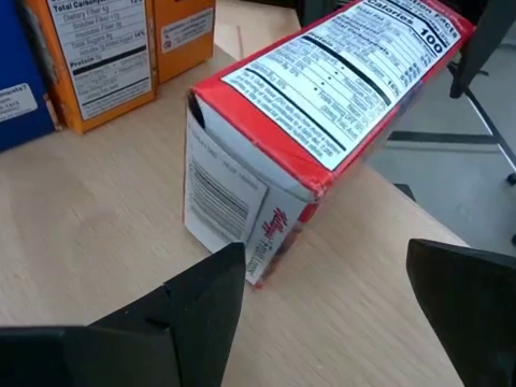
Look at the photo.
1. Is the TCP nearer the blue box at <0, 114> or the Raisin Bran box at <291, 112>?
A) the Raisin Bran box B) the blue box
A
2. In tool terms, how much left/right and up/down until the tool tip points at the orange box at <92, 33>?
A) left by 4 inches; down by 3 inches B) right by 4 inches; down by 3 inches C) left by 4 inches; up by 3 inches D) right by 4 inches; up by 3 inches
C
3. Tool tip moves 0.9 inches along its heading. Still short of the orange box at <92, 33> afterwards?
A) Yes B) No
A
